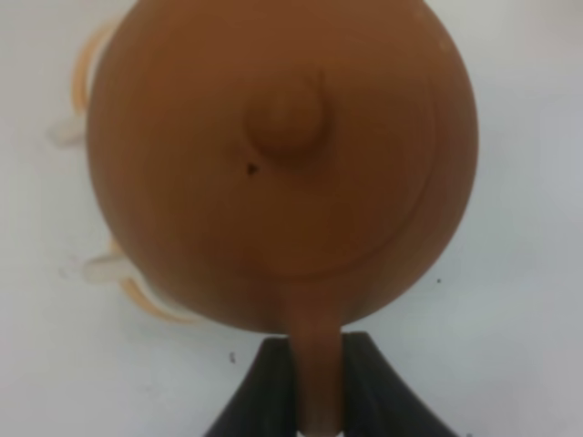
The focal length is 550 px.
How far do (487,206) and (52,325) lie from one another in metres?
0.258

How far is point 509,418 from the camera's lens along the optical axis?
357 millimetres

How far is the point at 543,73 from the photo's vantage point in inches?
14.17

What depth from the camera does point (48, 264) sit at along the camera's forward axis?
0.258 metres

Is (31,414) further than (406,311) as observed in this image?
No

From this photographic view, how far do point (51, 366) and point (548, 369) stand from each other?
1.003ft

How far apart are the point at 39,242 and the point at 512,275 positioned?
278mm

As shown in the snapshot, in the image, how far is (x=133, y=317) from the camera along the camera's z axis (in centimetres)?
27.2

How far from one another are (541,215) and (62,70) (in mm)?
298

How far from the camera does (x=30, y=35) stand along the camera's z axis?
0.251 m

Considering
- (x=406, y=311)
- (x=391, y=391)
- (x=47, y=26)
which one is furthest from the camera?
(x=406, y=311)

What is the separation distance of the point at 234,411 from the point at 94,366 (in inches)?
7.98

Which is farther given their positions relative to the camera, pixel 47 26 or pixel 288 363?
pixel 47 26

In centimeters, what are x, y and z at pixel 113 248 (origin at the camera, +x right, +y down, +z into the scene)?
(-8.6, 1.3, 26.7)

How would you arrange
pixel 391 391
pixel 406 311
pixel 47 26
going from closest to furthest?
pixel 391 391, pixel 47 26, pixel 406 311

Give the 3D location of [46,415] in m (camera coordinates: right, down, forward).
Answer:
(-0.114, 0.091, 0.260)

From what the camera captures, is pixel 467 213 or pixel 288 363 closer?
pixel 288 363

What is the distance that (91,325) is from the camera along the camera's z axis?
0.871 ft

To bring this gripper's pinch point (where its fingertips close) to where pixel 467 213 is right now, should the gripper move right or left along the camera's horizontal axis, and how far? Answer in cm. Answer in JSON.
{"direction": "right", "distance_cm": 10.6}

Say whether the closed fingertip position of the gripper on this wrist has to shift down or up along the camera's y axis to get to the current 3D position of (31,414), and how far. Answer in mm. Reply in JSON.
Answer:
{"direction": "down", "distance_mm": 59}

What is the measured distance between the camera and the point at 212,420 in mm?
289

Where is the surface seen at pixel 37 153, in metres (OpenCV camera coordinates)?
(-0.116, -0.032, 0.254)

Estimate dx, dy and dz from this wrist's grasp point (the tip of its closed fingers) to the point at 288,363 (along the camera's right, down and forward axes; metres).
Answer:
(-0.005, -0.005, -0.021)

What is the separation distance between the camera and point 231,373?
0.291 m

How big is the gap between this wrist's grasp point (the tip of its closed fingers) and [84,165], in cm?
18.4

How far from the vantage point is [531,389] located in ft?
1.194
